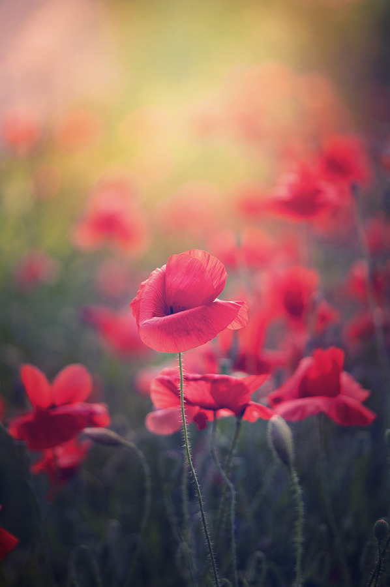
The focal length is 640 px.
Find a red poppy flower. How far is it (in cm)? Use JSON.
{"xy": [202, 400], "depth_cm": 31.0}
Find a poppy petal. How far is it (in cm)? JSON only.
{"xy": [189, 326], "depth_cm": 27.6}
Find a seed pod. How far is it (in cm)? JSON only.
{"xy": [281, 439], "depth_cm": 30.6}
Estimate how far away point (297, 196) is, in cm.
43.4
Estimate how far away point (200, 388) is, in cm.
30.6
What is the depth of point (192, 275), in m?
0.29
